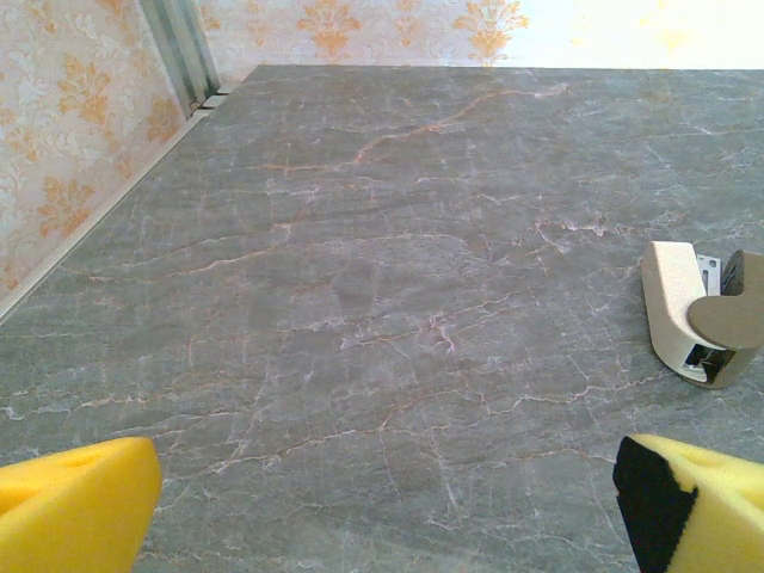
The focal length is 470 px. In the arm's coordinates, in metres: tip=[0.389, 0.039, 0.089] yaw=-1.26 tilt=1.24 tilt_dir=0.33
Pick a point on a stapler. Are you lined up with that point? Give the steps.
Stapler: at (698, 313)
Going straight down, the gripper lands at: (395, 571)
Offset right in the image ≈ 0.118 m
Offset up in the image ≈ 0.078 m
Image right, in the arm's axes = (cos(yaw), sin(yaw)) = (cos(-1.26), sin(-1.26)) = (0.306, -0.952)
Image up, in the arm's axes = (-sin(yaw), cos(yaw)) = (0.952, 0.306)
Move = offset right × image right + offset up × image up = 0.118 × (0.306, -0.952) + 0.078 × (0.952, 0.306) = (0.110, -0.088) m
New position = tip + move = (0.389, 0.039) + (0.110, -0.088) = (0.499, -0.049) m
Distance to move = √(0.110² + (-0.088)²) = 0.141 m
Lined up (within 0.02 m)? 0.141 ≥ 0.02, so no
